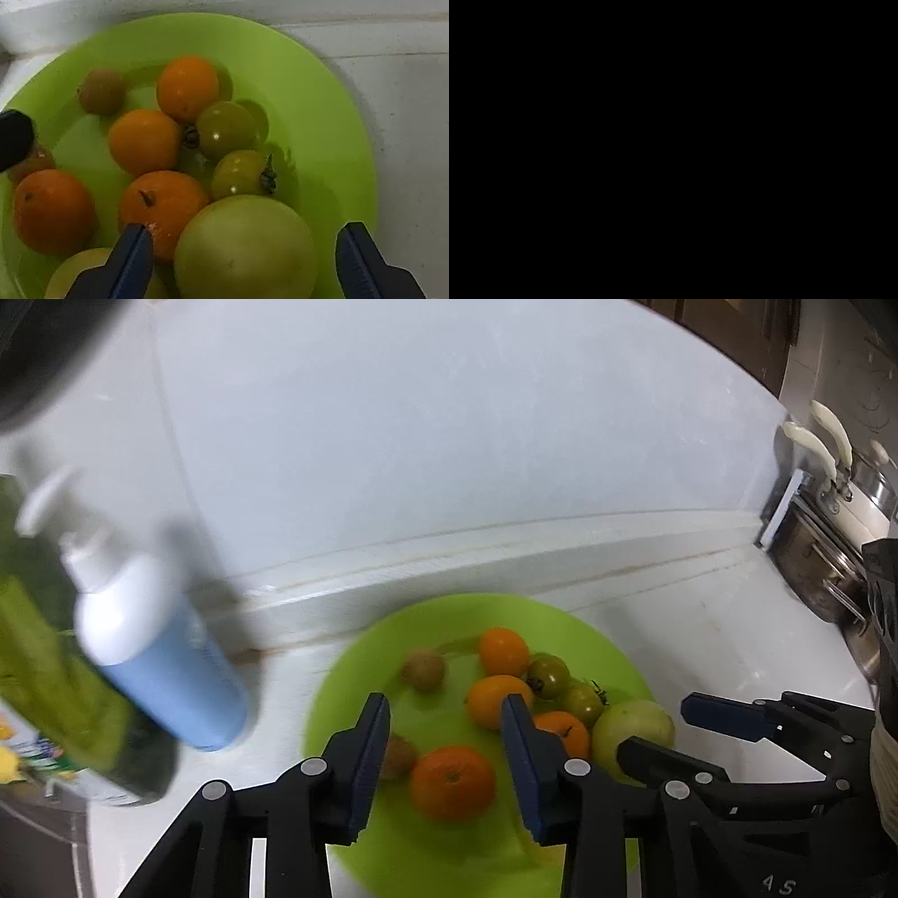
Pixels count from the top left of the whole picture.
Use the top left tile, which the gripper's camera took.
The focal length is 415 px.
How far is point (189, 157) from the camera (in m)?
0.203
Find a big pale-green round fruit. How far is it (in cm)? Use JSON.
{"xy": [245, 263], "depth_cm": 11.8}
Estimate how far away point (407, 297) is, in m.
0.080
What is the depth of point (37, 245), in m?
0.166
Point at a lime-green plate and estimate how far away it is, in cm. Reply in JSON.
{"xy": [326, 88], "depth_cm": 19.4}
